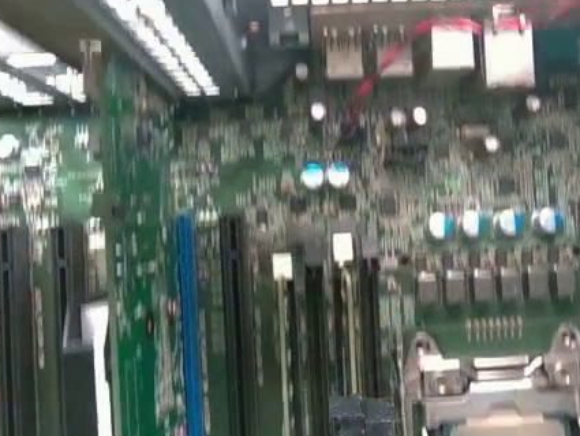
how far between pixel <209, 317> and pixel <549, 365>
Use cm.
I'd say 12.7 cm.
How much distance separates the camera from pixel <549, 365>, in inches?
It's roughly 7.6 in from the lens.
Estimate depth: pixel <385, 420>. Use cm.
It's about 13.9 cm away.
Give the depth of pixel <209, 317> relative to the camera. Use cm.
Maybe 20.4 cm.
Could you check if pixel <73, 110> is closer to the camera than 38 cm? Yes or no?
yes
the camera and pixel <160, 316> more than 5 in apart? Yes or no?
yes
